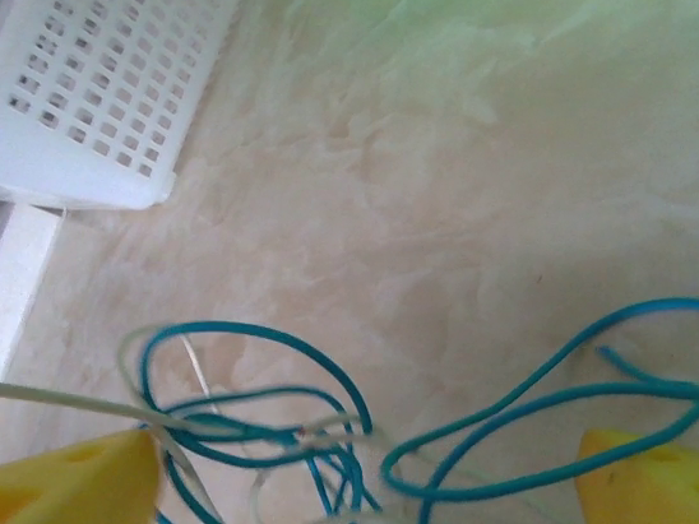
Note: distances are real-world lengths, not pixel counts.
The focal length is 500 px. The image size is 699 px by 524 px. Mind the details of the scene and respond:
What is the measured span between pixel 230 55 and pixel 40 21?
0.114 m

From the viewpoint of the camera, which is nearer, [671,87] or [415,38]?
[671,87]

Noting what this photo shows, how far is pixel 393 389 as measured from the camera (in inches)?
5.66

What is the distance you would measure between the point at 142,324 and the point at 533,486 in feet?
0.769

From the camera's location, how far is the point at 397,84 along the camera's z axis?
0.631 ft

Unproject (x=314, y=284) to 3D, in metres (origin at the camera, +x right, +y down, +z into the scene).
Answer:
(-0.013, 0.008, 0.186)

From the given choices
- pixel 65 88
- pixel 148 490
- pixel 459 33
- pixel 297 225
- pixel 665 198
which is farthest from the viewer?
pixel 65 88

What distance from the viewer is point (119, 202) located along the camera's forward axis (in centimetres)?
29.8

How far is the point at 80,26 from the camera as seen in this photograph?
25.2 cm

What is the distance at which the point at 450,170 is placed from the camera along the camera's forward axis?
0.158 meters

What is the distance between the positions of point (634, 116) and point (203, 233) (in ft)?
0.682

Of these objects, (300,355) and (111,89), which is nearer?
(300,355)

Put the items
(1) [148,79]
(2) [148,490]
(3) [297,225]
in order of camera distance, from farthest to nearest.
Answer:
(1) [148,79], (3) [297,225], (2) [148,490]

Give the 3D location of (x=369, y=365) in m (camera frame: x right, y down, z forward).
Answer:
(0.006, 0.032, 0.154)

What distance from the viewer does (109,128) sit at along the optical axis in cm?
27.4

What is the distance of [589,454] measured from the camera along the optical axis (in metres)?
0.088

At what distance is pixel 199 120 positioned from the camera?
12.72 inches

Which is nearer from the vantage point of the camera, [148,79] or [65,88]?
[65,88]

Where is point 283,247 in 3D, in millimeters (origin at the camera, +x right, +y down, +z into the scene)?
(-27, -6, 209)

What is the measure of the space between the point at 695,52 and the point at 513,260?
65 millimetres

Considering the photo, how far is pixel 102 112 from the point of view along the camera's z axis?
0.270 metres

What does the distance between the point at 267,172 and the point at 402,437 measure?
0.484 ft

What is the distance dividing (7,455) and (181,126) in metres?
0.271
